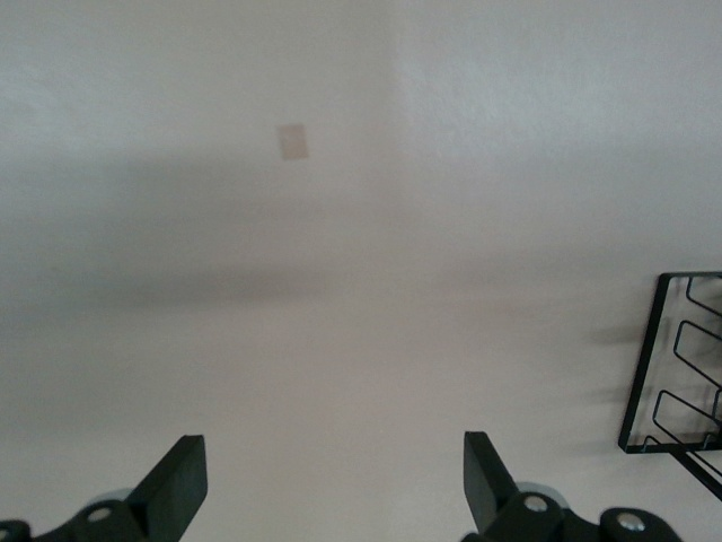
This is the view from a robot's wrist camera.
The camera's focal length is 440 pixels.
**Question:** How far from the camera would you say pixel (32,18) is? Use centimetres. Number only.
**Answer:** 34.4

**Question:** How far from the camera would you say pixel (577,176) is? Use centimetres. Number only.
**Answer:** 41.8

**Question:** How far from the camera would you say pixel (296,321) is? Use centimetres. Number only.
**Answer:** 44.4

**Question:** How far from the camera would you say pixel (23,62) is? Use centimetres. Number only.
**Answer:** 35.3

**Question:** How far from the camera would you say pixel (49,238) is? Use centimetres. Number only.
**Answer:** 39.9

